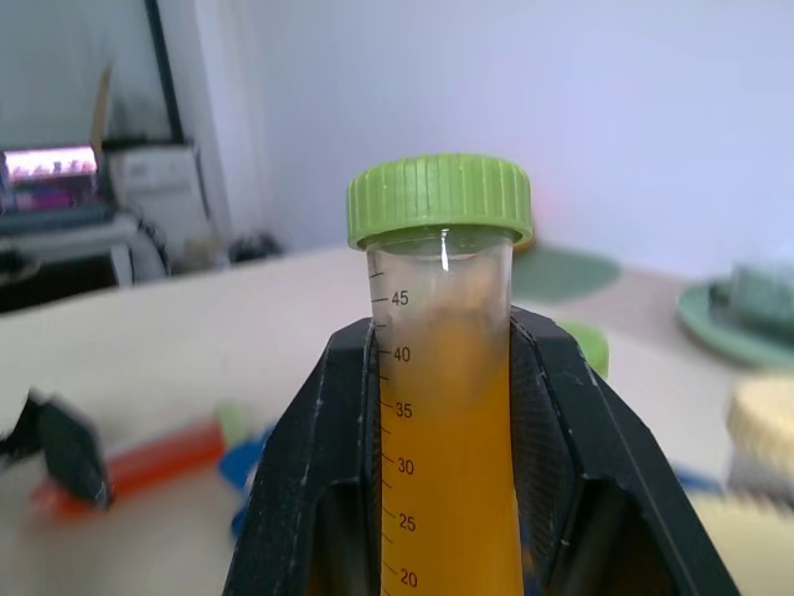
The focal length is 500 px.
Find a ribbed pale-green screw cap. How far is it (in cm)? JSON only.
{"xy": [450, 189], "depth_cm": 7.6}
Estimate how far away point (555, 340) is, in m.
0.079
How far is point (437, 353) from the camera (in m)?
0.083
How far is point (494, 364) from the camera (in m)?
0.085
